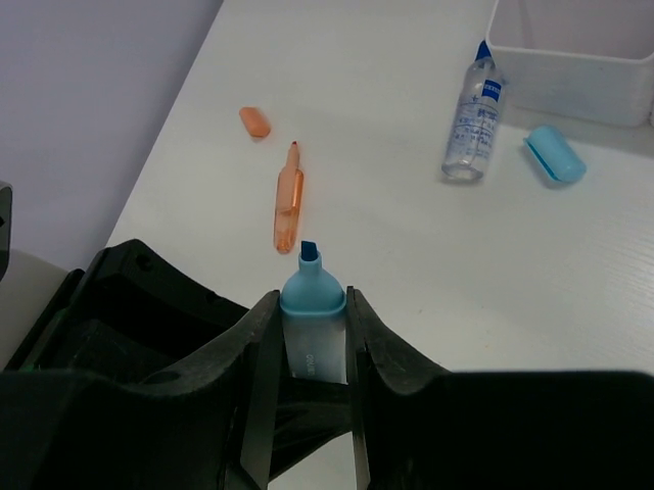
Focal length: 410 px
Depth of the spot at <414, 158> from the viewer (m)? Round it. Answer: 0.34 meters from the camera.
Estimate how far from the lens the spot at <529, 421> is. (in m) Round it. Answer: The camera is 0.03 meters from the spot at <529, 421>.
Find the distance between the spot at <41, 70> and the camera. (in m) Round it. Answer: Around 0.49 meters.
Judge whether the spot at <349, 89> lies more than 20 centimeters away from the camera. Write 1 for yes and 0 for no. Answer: 1
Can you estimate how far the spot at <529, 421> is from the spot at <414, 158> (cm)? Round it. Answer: Looks like 33 centimeters.
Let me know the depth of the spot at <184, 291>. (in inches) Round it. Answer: About 6 inches from the camera.
